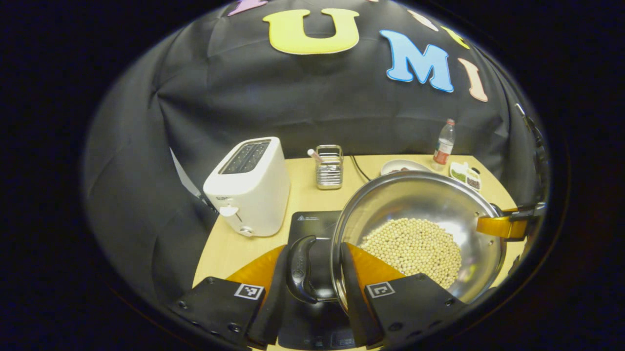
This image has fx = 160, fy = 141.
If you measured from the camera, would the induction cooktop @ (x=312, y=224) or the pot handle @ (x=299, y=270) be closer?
The pot handle.
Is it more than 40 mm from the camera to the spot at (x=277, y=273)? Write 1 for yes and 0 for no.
1
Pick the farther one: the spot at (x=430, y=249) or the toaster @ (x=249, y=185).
The toaster @ (x=249, y=185).
